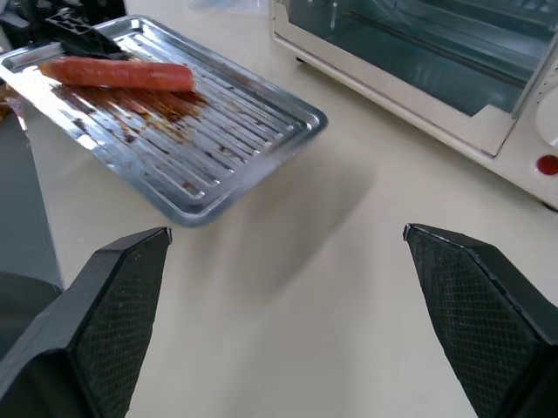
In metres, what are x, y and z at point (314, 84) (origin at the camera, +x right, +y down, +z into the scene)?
(0.042, -0.132, 0.363)

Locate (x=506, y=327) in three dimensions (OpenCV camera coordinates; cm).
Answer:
(4.2, 2.2, 6.2)

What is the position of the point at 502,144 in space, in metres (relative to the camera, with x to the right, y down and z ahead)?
(0.151, -0.043, 0.226)

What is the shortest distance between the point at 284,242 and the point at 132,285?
0.530 feet

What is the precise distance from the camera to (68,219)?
243 millimetres

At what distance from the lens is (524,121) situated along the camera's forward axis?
8.31 inches

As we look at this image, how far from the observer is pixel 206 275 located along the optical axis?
218mm

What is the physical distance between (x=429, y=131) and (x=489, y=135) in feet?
0.133

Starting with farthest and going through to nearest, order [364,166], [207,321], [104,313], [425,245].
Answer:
[364,166], [207,321], [425,245], [104,313]

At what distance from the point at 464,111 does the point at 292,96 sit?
12.5cm

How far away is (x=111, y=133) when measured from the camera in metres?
0.235

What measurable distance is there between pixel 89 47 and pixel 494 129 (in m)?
0.310

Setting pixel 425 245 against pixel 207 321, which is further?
pixel 207 321

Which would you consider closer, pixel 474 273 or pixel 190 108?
pixel 474 273

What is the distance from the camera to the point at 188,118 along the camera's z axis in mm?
254

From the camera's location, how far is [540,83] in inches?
7.81

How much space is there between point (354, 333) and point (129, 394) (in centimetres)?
13.8

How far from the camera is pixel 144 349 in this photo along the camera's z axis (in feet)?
0.256

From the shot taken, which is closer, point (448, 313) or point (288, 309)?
point (448, 313)

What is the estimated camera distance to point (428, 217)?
9.47 inches

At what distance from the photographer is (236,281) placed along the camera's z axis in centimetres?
21.3

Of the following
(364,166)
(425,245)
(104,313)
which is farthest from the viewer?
(364,166)

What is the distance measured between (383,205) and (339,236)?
0.044m
